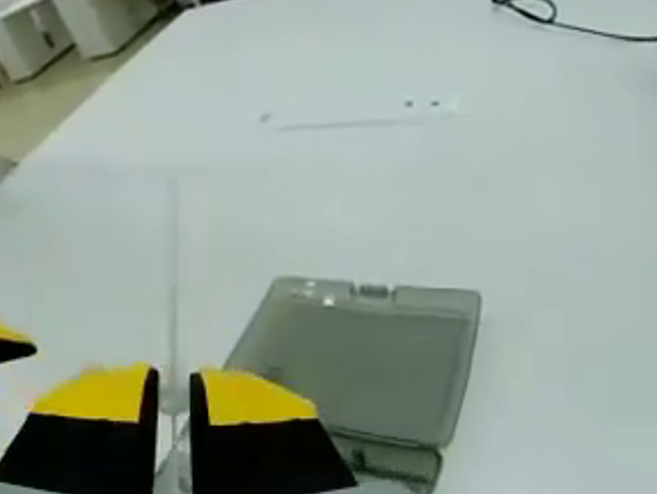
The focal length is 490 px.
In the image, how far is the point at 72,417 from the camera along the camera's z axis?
0.246 ft

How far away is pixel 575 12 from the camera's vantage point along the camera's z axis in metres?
0.610

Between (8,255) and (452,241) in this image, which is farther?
(8,255)

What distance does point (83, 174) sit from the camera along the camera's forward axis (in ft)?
2.145

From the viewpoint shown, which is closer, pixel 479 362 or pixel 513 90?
pixel 479 362

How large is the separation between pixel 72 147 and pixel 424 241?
2.067 feet

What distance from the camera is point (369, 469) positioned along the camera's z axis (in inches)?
11.52

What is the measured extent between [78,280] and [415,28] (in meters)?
0.604

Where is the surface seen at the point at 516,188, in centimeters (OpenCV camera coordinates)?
(17.8, -4.5, 42.8)

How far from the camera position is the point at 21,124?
9.853ft

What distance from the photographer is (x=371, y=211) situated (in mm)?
458

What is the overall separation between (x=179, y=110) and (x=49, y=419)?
0.717 m

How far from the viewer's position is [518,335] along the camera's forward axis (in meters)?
0.333

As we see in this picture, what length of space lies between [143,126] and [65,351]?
0.427 meters

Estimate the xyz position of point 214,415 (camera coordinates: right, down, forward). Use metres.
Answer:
(-0.021, 0.034, 0.091)

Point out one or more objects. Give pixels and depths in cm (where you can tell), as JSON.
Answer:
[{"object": "divider", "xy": [177, 257]}, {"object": "box", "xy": [355, 360], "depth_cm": 32.9}]

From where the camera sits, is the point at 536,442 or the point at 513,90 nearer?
the point at 536,442

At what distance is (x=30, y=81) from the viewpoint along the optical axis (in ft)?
12.612
